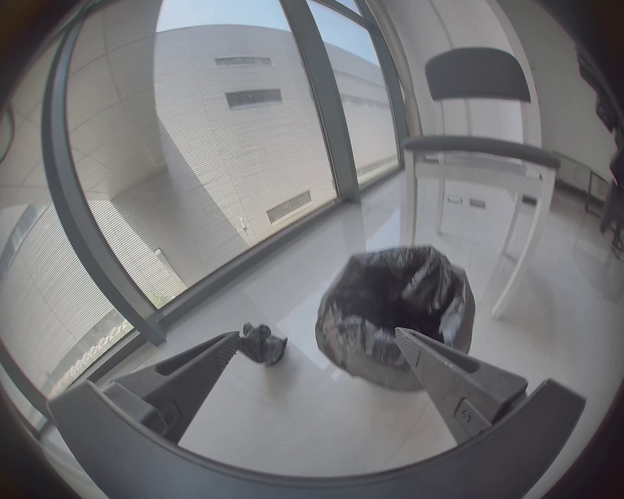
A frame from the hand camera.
[request] Find the depth of the point at 440,296.
A: 0.9 in B: 4.1 in C: 2.0 in D: 8.6 in
[reply] D
[request] Find the depth of the point at 389,308.
A: 24.5 in B: 11.8 in
[reply] B
[request] Find the depth of the point at 423,309.
A: 4.8 in B: 48.0 in C: 10.3 in D: 22.3 in
[reply] C
[request] Find the depth of the point at 424,297.
A: 10.4 in B: 15.0 in
[reply] A
